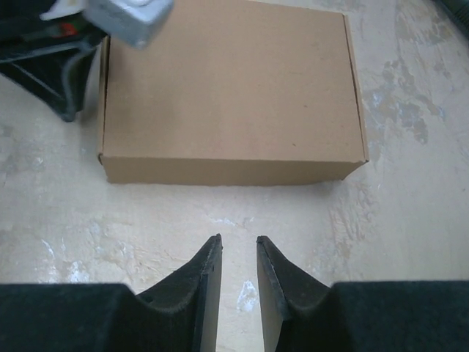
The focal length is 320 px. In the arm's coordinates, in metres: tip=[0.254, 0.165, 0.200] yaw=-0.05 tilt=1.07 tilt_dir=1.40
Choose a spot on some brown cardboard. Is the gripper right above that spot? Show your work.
Brown cardboard: pixel (230, 108)
Going straight down, the gripper lands at: (199, 249)
Offset right in the image ~ 0.018 m
Offset up in the image ~ 0.131 m
Image right, in the arm's axes = (cos(yaw), sin(yaw)) = (cos(-0.05), sin(-0.05)) = (0.999, -0.050)
Image up, in the arm's axes = (-sin(yaw), cos(yaw)) = (0.050, 0.999)
Move = offset right * image right + offset up * image up = 0.018 * (0.999, -0.050) + 0.131 * (0.050, 0.999) = (0.025, 0.130) m
New position = tip + move = (0.254, 0.165) + (0.025, 0.130) = (0.279, 0.295) m
Distance to move = sqrt(0.025**2 + 0.130**2) = 0.132 m
Lined up (within 0.02 m)? 0.132 >= 0.02, so no
